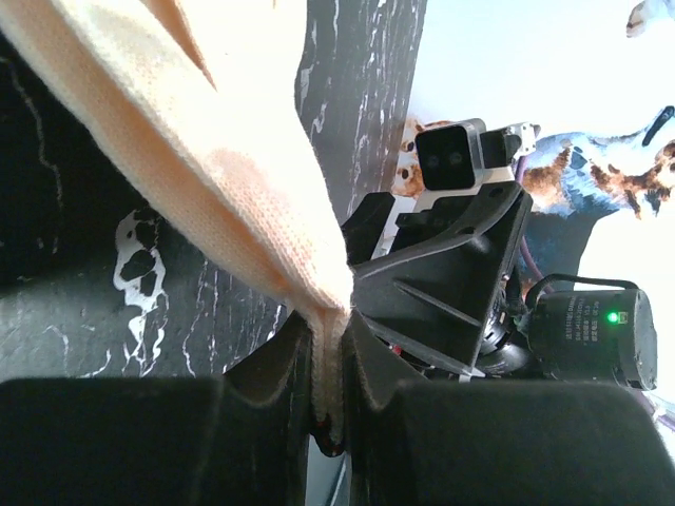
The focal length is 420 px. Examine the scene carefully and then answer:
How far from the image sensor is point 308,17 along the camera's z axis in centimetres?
23.6

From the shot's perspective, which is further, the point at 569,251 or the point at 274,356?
the point at 569,251

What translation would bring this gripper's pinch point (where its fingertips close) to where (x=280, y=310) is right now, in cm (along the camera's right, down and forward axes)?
(-3.6, 2.2, 16.1)

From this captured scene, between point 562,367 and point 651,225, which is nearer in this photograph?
point 562,367

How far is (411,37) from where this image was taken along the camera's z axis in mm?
538

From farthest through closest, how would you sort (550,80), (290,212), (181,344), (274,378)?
(550,80) → (181,344) → (290,212) → (274,378)

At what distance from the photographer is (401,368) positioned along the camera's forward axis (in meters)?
0.09

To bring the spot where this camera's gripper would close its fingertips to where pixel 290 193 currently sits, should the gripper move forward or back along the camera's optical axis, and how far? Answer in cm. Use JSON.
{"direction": "back", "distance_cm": 4.4}

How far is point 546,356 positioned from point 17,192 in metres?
0.27

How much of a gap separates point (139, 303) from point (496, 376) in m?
0.24

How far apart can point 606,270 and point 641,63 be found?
30.8 cm

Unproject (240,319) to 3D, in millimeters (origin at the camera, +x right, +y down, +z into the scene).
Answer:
(-53, 38, 249)

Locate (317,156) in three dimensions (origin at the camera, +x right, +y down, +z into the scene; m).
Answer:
(-0.008, -0.074, 0.306)

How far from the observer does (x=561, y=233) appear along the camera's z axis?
673 mm

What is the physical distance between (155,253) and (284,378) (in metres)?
0.10

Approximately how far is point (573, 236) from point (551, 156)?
13.5 centimetres

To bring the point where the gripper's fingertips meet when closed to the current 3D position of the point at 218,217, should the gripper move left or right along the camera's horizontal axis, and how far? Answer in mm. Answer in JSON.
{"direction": "left", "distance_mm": 27}

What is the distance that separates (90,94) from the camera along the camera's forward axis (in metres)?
0.09

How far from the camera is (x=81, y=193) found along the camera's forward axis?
0.399 ft

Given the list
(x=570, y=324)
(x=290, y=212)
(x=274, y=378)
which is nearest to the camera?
(x=274, y=378)

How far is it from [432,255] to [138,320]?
0.13m

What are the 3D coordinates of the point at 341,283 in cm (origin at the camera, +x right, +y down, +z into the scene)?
(0.3, 0.7, 11.4)

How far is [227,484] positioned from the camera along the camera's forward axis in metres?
0.04

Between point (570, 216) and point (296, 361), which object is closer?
point (296, 361)

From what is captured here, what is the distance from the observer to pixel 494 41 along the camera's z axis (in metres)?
0.63

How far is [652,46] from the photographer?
22.46 inches

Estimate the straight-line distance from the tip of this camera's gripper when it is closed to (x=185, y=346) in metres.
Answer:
0.09
